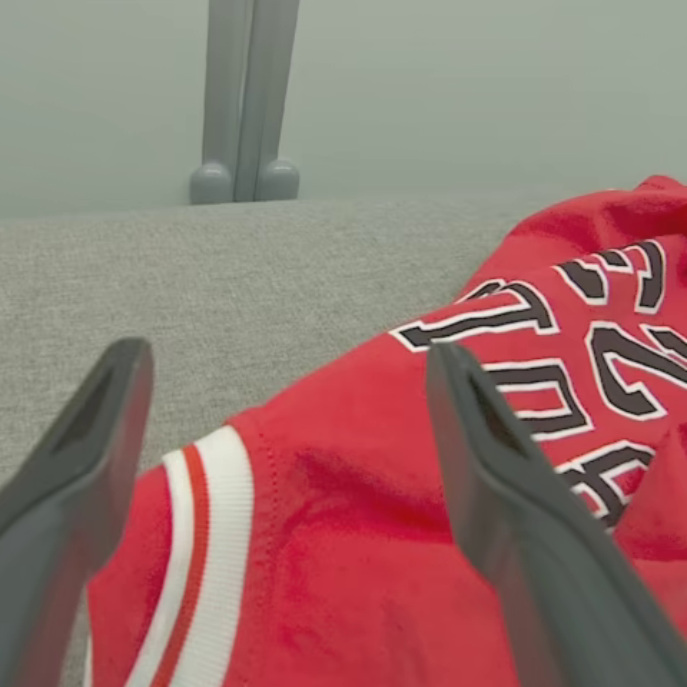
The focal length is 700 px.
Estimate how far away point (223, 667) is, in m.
0.135
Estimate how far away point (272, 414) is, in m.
0.164
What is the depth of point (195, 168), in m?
0.652
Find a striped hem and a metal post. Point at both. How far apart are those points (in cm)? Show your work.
Striped hem: at (196, 633), depth ≈ 13.5 cm
Metal post: at (234, 6), depth ≈ 57.0 cm
Gap across the image ≈ 32.0 cm
Depth gap = 57.0 - 13.5 = 43.5 cm
Straight-line distance = √(gap across the image² + depth gap²) = √(32.0² + 43.5²) = 54.0 cm
